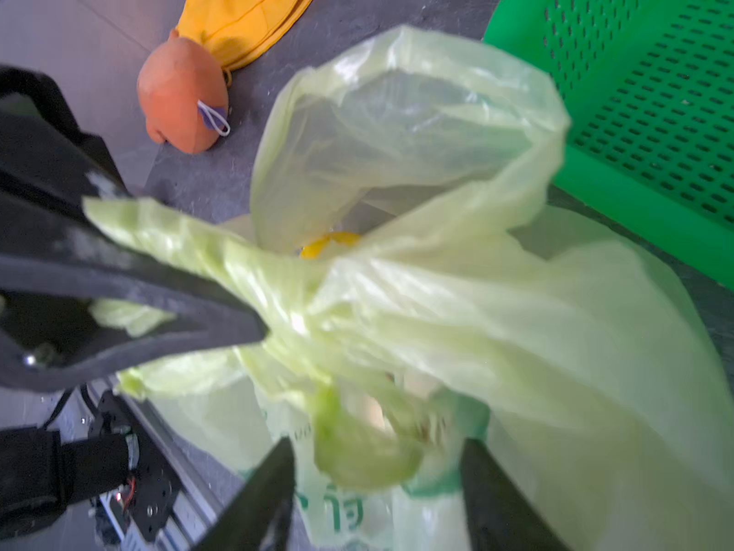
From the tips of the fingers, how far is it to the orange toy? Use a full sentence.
From the end effector fingertips to the orange toy it is 41.6 cm.
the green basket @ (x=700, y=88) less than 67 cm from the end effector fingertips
yes
